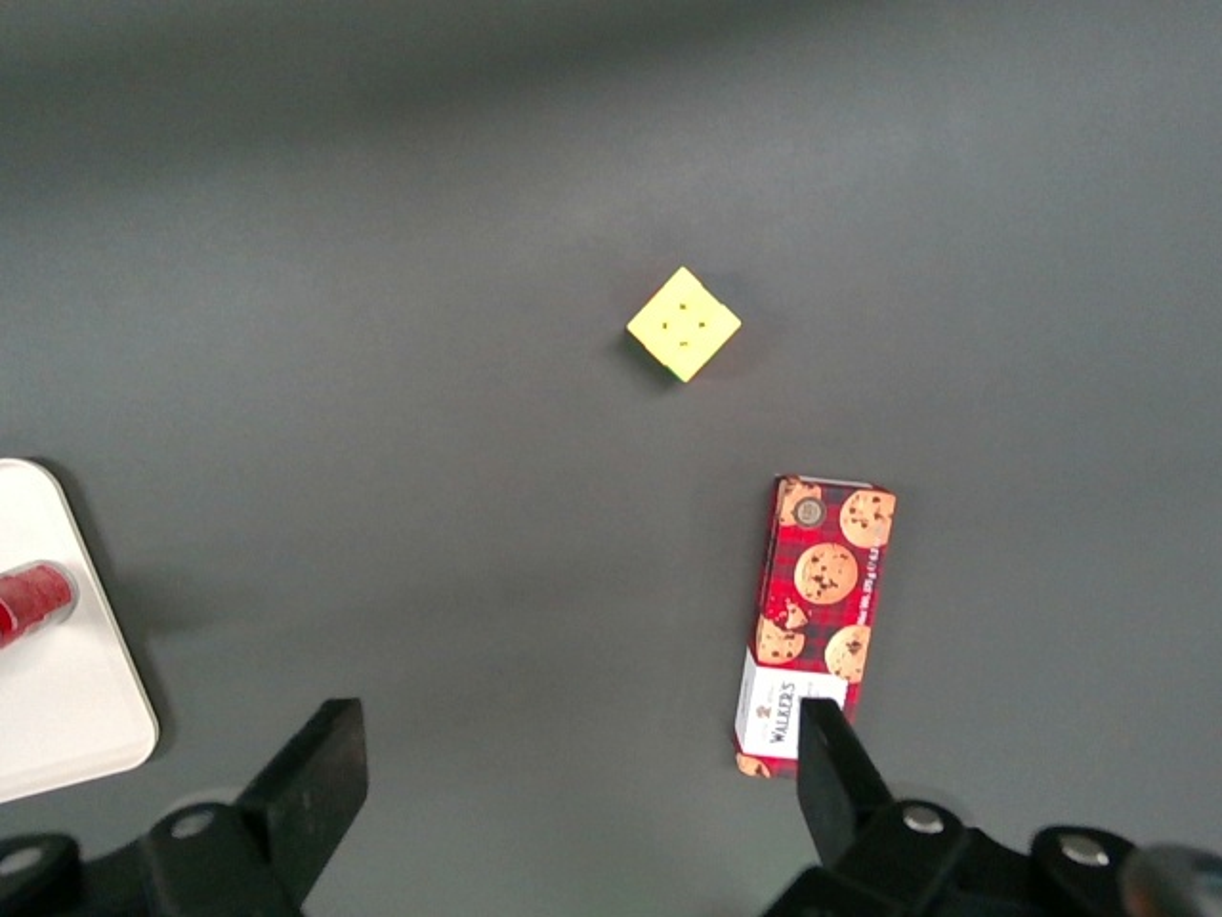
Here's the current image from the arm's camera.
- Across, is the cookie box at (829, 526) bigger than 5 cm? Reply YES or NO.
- YES.
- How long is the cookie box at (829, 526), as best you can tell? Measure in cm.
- 23.7 cm.
